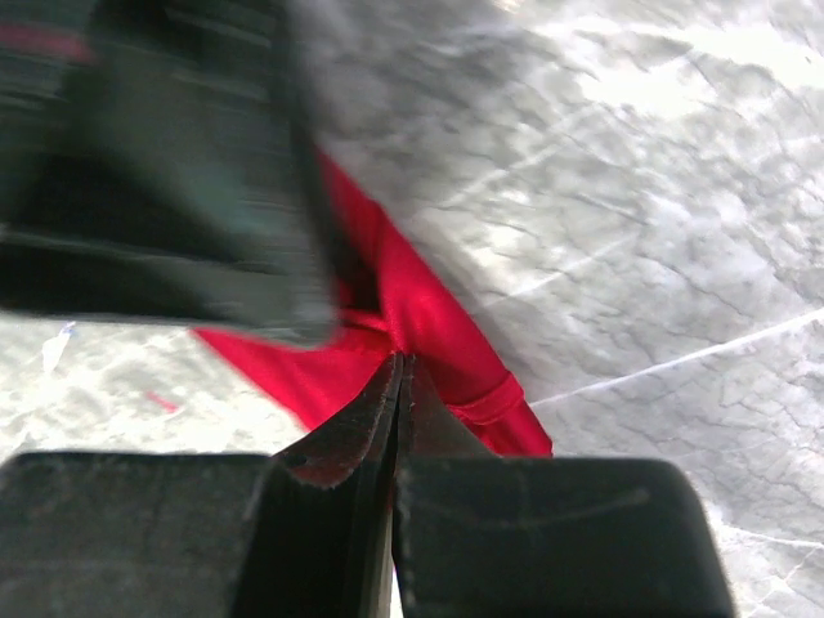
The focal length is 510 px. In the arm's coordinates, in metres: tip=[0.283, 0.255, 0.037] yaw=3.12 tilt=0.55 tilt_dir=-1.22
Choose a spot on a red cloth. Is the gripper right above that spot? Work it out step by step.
Red cloth: pixel (413, 316)
Going straight down, the gripper lands at: (421, 337)
Gap right in the picture: about 0.002 m
Gap up in the picture: about 0.014 m
Picture right, in the arm's axes = (cos(yaw), sin(yaw)) = (cos(3.12), sin(3.12)) = (-1.000, 0.022)
Picture up, in the arm's axes = (-sin(yaw), cos(yaw)) = (-0.022, -1.000)
Move = gap right * picture right + gap up * picture up = 0.002 * (-1.000, 0.022) + 0.014 * (-0.022, -1.000) = (-0.002, -0.014) m
Goal = tip + move = (0.283, 0.255) + (-0.002, -0.014) = (0.281, 0.241) m
Length of the move = sqrt((-0.002)^2 + (-0.014)^2) = 0.014 m
Lined up (within 0.02 m)? 0.014 < 0.02, so yes
